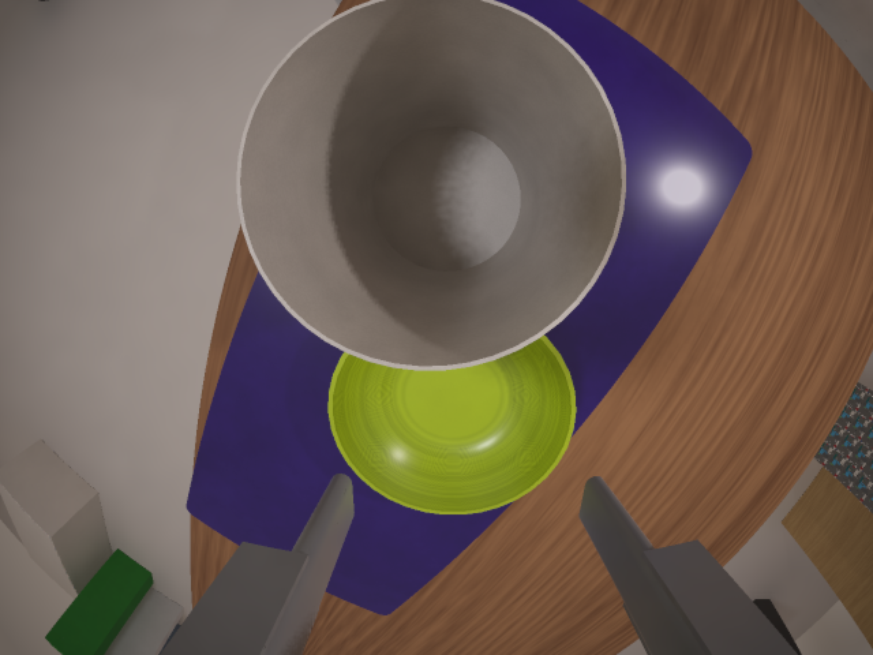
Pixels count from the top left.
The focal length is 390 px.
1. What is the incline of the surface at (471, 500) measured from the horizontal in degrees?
62
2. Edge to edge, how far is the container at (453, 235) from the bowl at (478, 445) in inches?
0.3
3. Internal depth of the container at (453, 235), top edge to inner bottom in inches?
5.9
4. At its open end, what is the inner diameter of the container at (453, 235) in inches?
3.8
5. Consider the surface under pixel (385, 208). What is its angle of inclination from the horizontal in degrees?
0
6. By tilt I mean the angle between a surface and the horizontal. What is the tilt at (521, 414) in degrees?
34
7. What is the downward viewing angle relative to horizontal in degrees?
73
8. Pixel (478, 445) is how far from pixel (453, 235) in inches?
5.9
